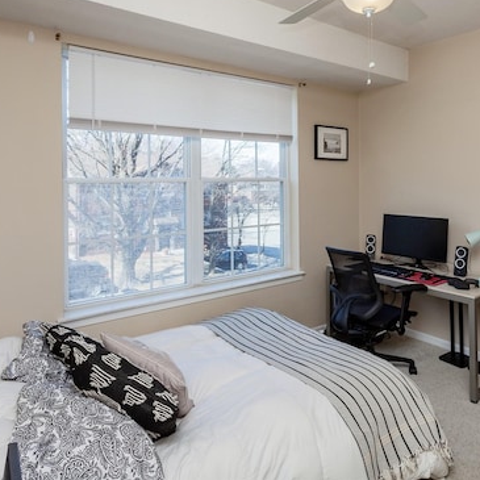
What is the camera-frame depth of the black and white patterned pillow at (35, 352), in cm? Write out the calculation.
Edges: (1, 374), (68, 375)
Physical size across the view: about 28.0 cm
Apparent size = sqrt((68 - 1)^2 + (375 - 374)^2) = 67 px
Focal length: about 410 px
Depth = focal length * physical size / apparent size = 410 * 28.0 / 67 = 171.3 cm
